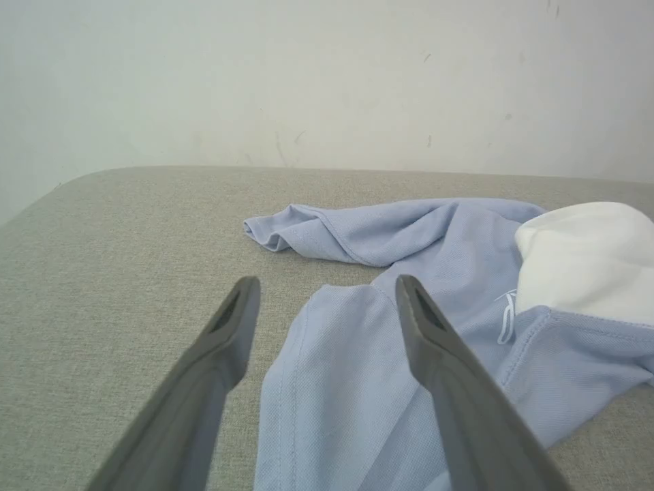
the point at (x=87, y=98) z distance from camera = 58.5 cm.
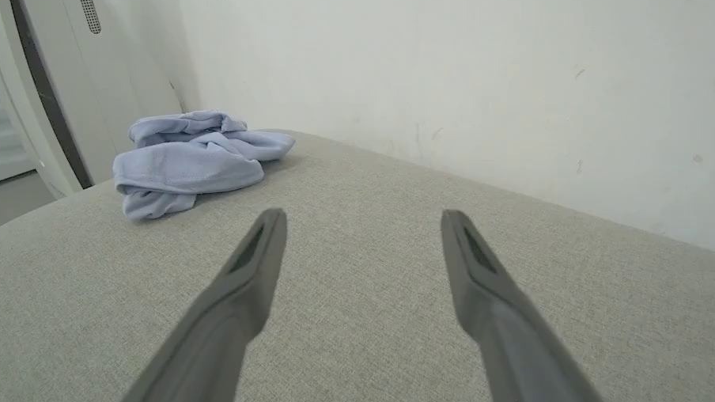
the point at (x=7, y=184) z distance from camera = 145.1 cm.
